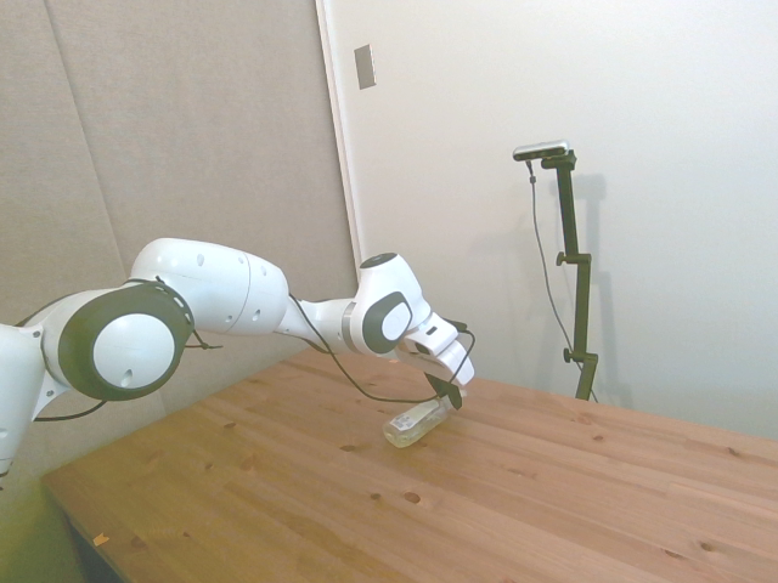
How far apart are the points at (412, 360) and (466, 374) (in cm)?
14.2
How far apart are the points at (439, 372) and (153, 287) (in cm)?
52.6
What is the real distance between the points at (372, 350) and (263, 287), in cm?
23.0
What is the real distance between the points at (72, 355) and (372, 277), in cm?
44.9
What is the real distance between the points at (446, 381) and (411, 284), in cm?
21.0
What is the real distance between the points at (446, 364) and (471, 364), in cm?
4.9
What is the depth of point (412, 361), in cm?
93.5
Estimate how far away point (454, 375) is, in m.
0.811
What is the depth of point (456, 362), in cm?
80.7
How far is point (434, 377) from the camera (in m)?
0.923
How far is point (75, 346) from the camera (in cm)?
40.7
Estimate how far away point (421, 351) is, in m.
0.823
